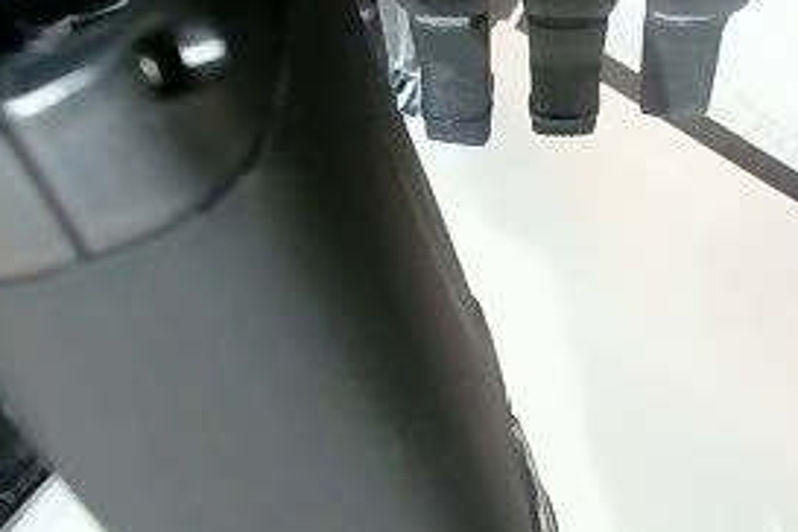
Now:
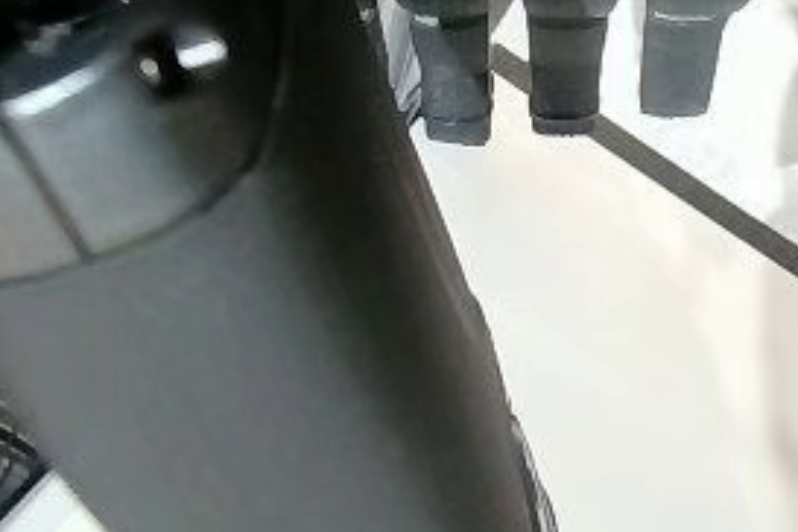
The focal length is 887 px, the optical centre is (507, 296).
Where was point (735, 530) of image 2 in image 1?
[765, 469]
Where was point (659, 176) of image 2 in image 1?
[695, 132]
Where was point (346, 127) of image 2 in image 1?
on the gripper
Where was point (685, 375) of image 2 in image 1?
[717, 323]
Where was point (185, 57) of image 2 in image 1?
on the gripper
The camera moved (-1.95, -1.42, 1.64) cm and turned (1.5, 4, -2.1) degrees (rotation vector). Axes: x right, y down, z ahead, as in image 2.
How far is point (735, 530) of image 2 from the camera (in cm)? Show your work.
Same point in image 1: (765, 469)
Lens distortion: small
Without the rotation = (765, 469) rotated by (-1.5, -4, 2.1) degrees = (694, 498)
Shift in x = 694 − 735 = -41 px
Pixels from centre = 694 − 507 = 187 px
Depth = (focal length × move right − pixels from centre × move ahead) ÷ shift = (887 × (-1.95) − 187 × 1.64) ÷ (-41) = (-1729.65 − 306.68) ÷ (-41) = -2036.33 ÷ (-41) = 49.7 cm
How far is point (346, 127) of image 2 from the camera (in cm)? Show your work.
Same point in image 1: it moves with the camera, so can't triangulate
Depth ≈ 4.6 cm
